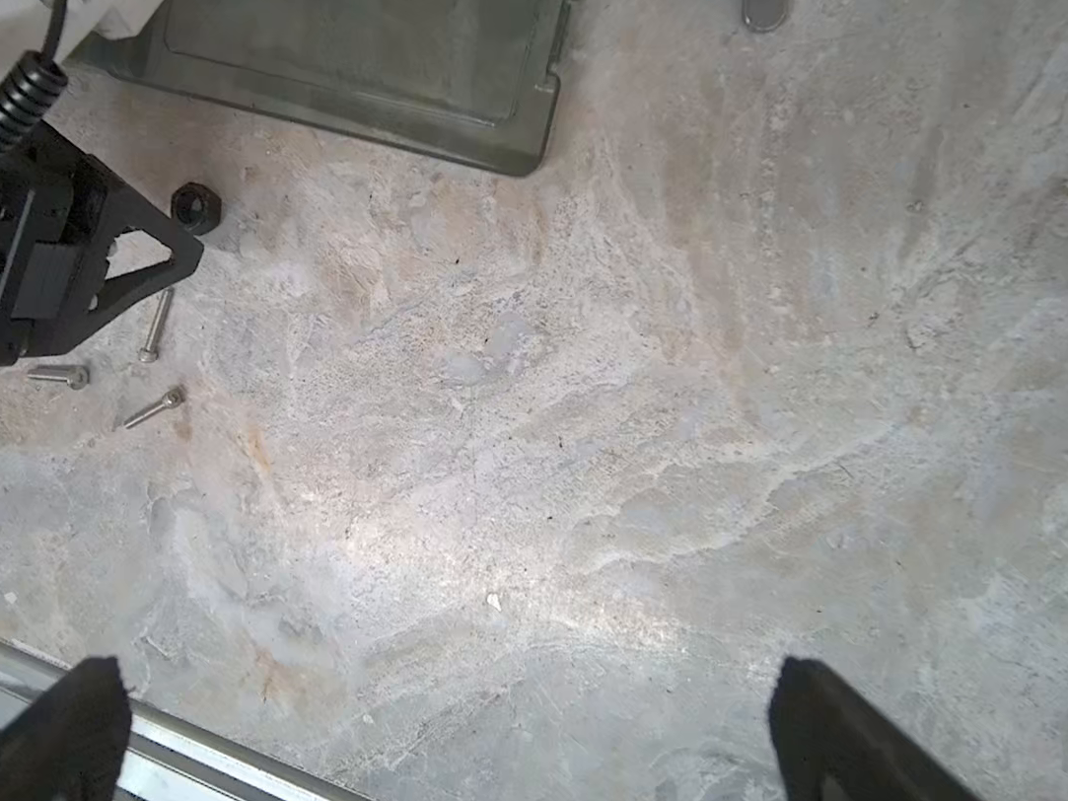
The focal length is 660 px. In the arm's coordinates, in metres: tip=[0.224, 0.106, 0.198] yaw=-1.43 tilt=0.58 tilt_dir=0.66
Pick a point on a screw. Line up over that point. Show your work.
Screw: pixel (152, 344)
Going straight down, the gripper lands at: (583, 452)
Offset right in the image: about -0.213 m
Offset up in the image: about 0.041 m
Image right, in the arm's axes = (cos(yaw), sin(yaw)) = (cos(-1.43), sin(-1.43)) = (0.140, -0.990)
Image up, in the arm's axes = (-sin(yaw), cos(yaw)) = (0.990, 0.140)
Move = offset right * image right + offset up * image up = -0.213 * (0.140, -0.990) + 0.041 * (0.990, 0.140) = (0.011, 0.217) m
Target = tip + move = (0.224, 0.106) + (0.011, 0.217) = (0.235, 0.323) m
Distance to move = sqrt(0.011^2 + 0.217^2) = 0.217 m
Already lined up (within 0.02 m)? 0.217 >= 0.02, so no
